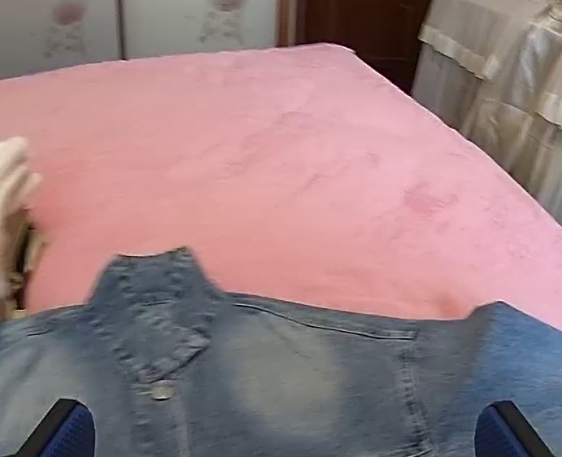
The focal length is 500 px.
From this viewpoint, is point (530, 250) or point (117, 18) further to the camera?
point (117, 18)

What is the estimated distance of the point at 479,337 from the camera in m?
0.447

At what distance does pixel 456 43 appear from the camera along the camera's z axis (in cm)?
172.7

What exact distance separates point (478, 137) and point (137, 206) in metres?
1.222

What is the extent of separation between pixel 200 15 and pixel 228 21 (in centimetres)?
12.9

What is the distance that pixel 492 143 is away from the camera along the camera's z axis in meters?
1.482

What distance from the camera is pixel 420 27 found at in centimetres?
286.7

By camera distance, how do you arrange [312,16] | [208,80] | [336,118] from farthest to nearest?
1. [312,16]
2. [208,80]
3. [336,118]

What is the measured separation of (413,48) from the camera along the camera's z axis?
2.940 m

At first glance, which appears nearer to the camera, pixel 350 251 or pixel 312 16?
pixel 350 251

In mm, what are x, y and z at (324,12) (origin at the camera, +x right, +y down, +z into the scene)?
(252, -1257, 2717)

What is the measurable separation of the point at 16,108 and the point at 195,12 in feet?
3.713

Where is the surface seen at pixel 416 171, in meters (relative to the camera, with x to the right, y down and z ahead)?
(0.232, -0.099, 0.837)

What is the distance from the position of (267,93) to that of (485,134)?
2.521 ft

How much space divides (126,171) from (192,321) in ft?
1.356

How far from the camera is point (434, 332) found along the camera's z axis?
50.6 cm

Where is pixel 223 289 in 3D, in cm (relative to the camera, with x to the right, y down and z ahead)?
(-6.7, 7.0, 57.7)

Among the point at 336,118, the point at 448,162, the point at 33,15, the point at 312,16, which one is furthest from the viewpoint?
the point at 312,16

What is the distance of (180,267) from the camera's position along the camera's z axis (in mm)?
546

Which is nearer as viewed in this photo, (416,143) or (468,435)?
(468,435)

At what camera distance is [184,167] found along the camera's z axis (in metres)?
0.842

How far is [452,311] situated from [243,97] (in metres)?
0.780

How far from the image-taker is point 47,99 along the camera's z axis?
46.45 inches
